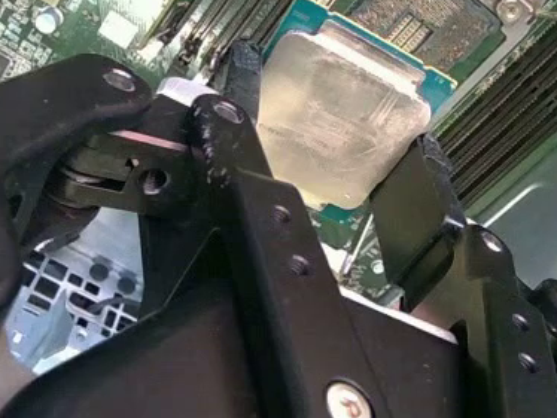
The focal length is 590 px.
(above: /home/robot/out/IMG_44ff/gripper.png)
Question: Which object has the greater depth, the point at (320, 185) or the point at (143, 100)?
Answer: point at (320, 185)

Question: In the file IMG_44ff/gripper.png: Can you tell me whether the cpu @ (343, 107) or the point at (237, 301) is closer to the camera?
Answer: point at (237, 301)

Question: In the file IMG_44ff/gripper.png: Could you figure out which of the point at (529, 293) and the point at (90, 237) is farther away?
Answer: point at (90, 237)

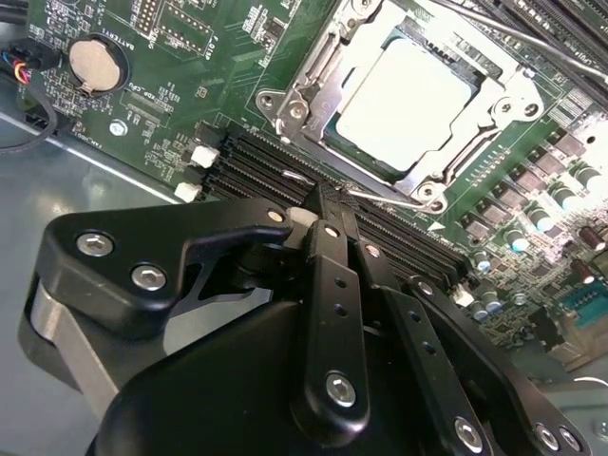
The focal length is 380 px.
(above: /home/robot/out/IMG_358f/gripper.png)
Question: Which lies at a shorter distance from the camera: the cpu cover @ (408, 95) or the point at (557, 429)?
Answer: point at (557, 429)

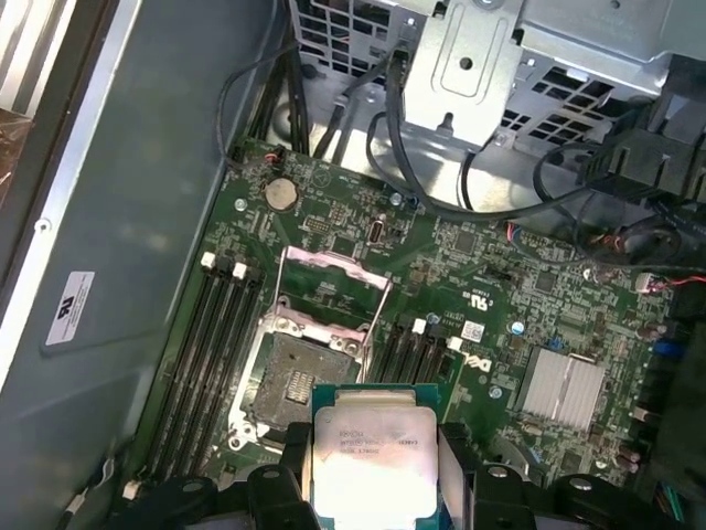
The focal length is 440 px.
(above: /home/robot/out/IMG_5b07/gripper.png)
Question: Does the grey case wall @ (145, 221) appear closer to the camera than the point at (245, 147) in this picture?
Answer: Yep.

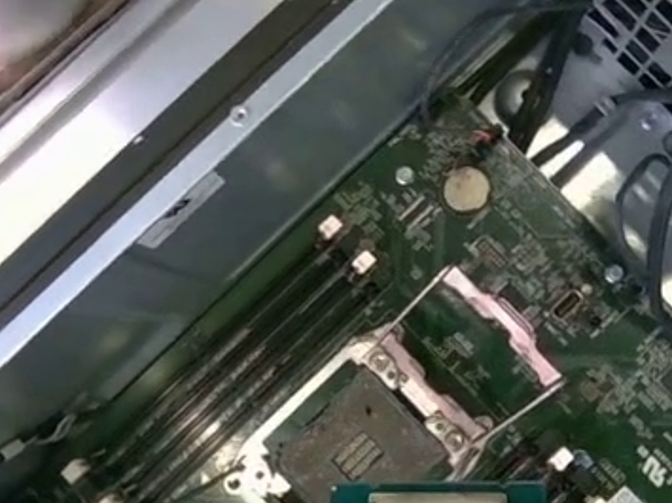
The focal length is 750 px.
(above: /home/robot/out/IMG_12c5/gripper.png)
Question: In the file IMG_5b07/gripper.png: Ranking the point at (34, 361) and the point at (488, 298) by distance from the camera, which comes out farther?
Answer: point at (488, 298)

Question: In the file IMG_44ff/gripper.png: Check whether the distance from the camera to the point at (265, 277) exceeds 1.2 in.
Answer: Yep.

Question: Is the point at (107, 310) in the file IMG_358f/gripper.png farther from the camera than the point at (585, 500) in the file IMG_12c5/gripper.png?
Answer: Nope.

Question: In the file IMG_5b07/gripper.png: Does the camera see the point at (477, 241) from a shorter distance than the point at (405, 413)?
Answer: Nope.

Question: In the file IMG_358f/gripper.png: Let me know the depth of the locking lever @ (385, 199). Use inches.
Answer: 7.2

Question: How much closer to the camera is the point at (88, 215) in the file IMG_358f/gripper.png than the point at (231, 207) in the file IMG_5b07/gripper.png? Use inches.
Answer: 8.2

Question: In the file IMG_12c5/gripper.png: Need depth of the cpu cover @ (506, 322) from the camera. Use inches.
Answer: 12.6

